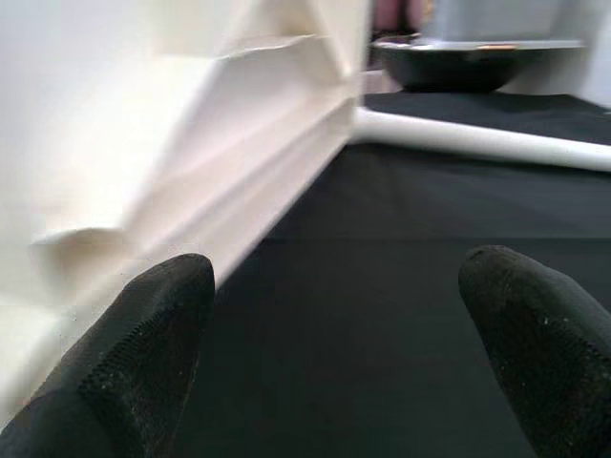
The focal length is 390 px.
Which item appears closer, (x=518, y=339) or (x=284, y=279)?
(x=518, y=339)

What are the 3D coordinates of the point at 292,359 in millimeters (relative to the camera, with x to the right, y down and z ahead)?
(-8, 71, 204)

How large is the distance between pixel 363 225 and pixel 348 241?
0.103 ft

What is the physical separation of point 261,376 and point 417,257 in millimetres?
157

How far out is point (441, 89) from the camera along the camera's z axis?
0.853 meters

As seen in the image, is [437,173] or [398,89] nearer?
[437,173]

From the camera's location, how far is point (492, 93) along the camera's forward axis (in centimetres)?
83.6

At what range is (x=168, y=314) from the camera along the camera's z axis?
0.072m

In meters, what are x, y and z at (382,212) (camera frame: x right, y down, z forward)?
(0.070, -0.012, 0.359)

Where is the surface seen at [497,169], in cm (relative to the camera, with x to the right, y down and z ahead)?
(23.0, -6.7, 46.6)

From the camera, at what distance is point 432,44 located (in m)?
0.798

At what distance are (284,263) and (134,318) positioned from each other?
21.5cm

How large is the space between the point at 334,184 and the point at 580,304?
0.346 m

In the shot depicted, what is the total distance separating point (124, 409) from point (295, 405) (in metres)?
0.134

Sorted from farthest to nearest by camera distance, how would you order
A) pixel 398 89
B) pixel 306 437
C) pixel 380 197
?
pixel 398 89
pixel 380 197
pixel 306 437

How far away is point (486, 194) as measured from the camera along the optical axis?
15.85 inches

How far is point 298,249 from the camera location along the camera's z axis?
0.980 ft

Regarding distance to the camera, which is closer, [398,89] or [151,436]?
[151,436]

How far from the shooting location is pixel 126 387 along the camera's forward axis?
0.200 feet

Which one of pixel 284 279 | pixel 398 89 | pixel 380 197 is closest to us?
pixel 284 279

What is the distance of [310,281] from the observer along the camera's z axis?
265mm

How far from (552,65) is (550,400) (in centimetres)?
97.1

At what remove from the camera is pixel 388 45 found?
0.857 metres
